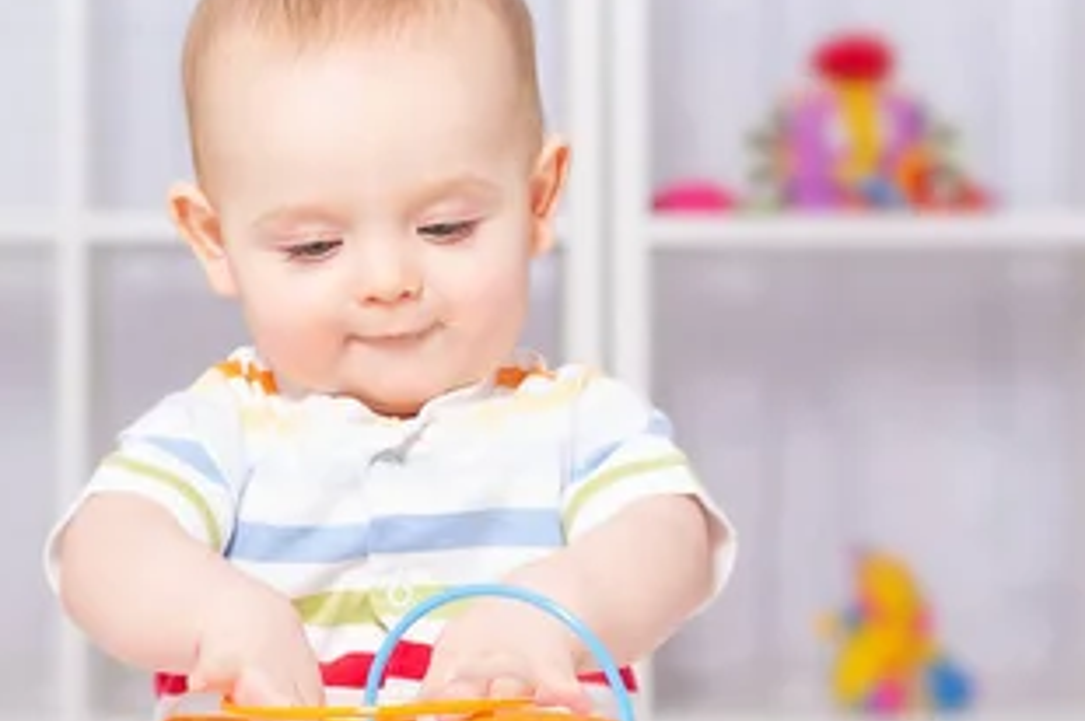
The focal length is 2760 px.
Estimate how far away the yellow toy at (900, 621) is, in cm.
235.5
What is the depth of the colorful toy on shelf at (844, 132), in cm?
233.4
